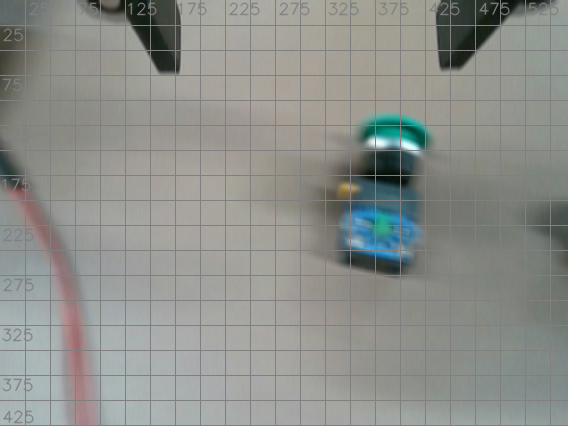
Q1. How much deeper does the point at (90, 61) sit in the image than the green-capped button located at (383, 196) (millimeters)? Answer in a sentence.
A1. The extra depth of the point at (90, 61) over the green-capped button located at (383, 196) is 73 millimetres.

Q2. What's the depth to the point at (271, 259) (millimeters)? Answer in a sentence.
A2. The camera is separated from the point at (271, 259) by 234 millimetres.

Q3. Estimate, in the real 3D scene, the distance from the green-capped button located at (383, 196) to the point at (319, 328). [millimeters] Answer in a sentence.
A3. In the real scene, the green-capped button located at (383, 196) and the point at (319, 328) are separated by 74 millimetres, point to point.

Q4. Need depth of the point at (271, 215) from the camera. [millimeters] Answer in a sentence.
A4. Looking through the camera, the point at (271, 215) is about 245 millimetres away.

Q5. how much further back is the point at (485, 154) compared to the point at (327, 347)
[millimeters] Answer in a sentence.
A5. Measured from the camera, the point at (485, 154) sits behind the point at (327, 347) by 43 millimetres.

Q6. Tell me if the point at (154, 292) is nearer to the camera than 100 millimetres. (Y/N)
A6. N.

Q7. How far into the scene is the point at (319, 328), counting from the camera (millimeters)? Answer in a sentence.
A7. The point at (319, 328) has a depth from the camera of 219 millimetres.

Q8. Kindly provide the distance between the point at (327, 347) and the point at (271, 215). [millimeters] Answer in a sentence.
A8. The segment joining the point at (327, 347) and the point at (271, 215) has a length of 77 millimetres.

